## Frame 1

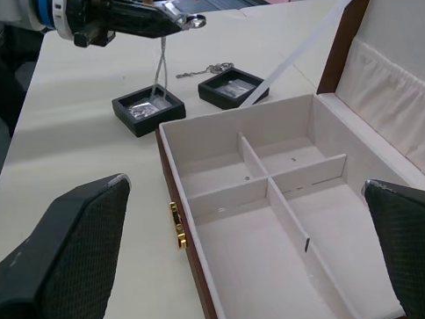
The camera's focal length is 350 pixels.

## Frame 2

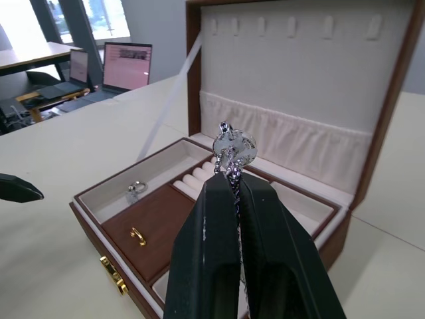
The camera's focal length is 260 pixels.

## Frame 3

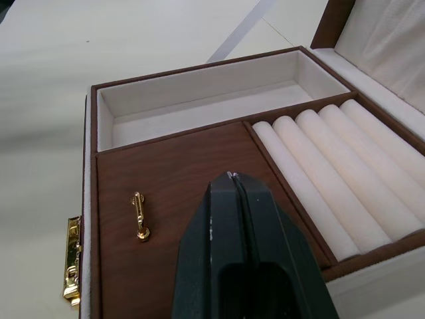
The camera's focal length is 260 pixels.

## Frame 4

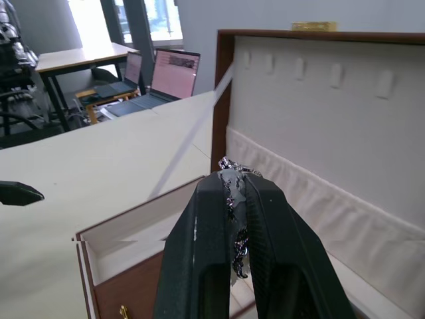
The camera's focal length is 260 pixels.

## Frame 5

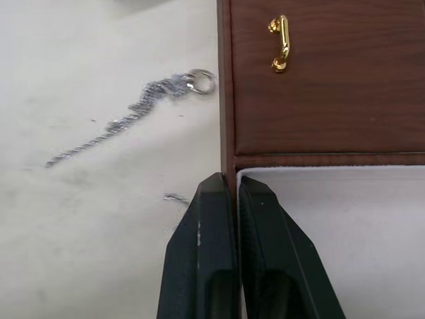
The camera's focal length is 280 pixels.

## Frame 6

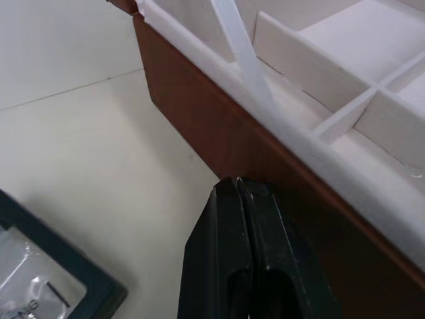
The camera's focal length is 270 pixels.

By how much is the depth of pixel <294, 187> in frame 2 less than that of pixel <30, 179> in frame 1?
11.3 cm.

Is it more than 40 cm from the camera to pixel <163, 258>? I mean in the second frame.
No.

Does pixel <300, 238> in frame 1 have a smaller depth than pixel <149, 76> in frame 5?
No.

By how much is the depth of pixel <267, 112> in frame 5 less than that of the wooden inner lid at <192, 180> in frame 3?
2.7 cm.

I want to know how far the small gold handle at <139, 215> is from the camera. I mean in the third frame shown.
Approximately 10.3 cm.

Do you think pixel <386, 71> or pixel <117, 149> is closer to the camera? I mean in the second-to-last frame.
Pixel <386, 71>.

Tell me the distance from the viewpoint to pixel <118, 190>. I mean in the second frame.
Approximately 30.4 cm.

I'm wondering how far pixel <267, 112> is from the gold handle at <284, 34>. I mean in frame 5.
Approximately 3.0 cm.

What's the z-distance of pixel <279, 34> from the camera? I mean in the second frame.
Approximately 24.4 cm.

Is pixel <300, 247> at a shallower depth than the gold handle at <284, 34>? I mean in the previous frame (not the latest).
Yes.

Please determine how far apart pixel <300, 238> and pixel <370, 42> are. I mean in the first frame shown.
Approximately 19.1 cm.

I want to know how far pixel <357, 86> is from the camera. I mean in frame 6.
Approximately 13.2 cm.

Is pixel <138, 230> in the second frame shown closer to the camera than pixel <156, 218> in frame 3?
No.

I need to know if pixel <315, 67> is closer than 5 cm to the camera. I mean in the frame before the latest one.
No.

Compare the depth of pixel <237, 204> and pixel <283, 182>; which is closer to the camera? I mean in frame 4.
Pixel <237, 204>.

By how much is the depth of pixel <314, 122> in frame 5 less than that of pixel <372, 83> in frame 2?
11.0 cm.

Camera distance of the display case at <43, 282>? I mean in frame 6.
Approximately 9.8 cm.

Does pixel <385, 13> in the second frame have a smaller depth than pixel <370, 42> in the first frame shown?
Yes.

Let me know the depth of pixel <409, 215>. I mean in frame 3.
Approximately 10.6 cm.

